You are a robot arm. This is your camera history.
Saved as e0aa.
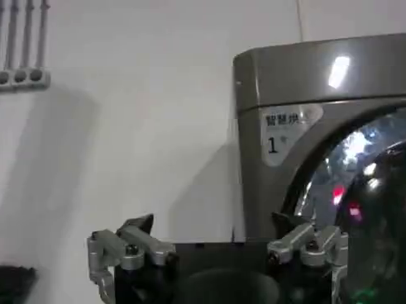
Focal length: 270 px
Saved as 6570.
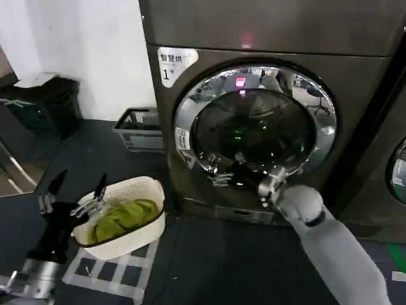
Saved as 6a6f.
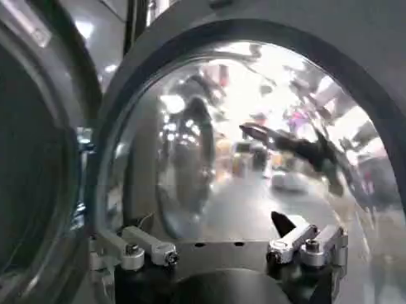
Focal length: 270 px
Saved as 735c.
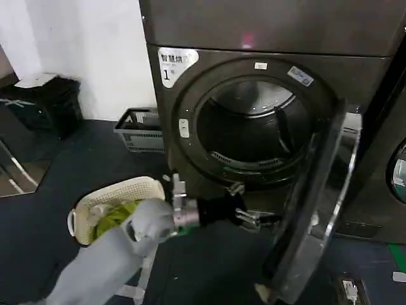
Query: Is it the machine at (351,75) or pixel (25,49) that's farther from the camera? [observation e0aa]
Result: Pixel (25,49)
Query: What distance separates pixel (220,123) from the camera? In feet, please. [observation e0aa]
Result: ~4 ft
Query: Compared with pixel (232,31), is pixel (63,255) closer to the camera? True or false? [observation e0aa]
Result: True
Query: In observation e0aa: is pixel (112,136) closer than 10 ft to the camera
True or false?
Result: True
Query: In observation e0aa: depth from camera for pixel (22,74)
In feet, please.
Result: ~5 ft
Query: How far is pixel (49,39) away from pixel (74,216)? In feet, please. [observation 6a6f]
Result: ~1 ft
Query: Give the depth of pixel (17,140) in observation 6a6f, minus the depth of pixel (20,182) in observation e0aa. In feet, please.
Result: -3 ft
